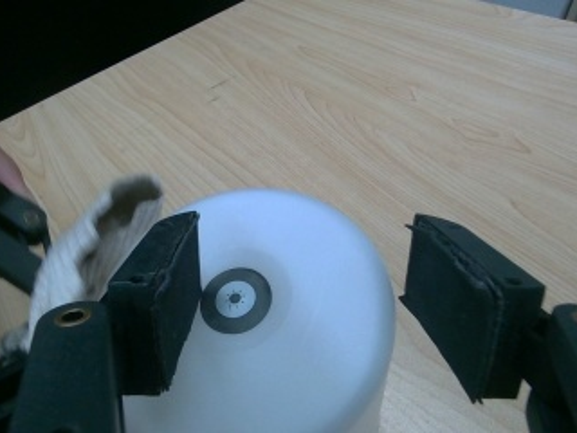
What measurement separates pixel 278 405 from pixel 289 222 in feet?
0.166

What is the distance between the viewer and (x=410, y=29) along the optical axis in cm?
41.2

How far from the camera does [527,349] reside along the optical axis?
70 mm

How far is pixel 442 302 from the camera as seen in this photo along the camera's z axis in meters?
0.086

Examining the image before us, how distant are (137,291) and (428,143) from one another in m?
0.279

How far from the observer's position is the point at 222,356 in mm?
82

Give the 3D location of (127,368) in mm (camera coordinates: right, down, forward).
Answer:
(-29, 27, 69)

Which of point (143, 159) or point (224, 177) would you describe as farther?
point (143, 159)

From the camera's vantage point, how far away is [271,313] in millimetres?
102

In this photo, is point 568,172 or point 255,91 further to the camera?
point 255,91

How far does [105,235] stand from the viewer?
11.0 cm

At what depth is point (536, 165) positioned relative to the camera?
0.903 feet

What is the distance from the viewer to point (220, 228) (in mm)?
110

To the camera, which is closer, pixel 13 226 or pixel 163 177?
pixel 13 226

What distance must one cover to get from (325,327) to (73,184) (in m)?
0.306

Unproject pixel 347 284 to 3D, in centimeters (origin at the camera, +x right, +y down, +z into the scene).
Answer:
(1.5, 1.8, 10.4)

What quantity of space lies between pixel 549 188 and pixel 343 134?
0.147 m

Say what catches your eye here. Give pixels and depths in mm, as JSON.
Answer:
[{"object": "cup", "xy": [285, 332], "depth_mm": 99}]
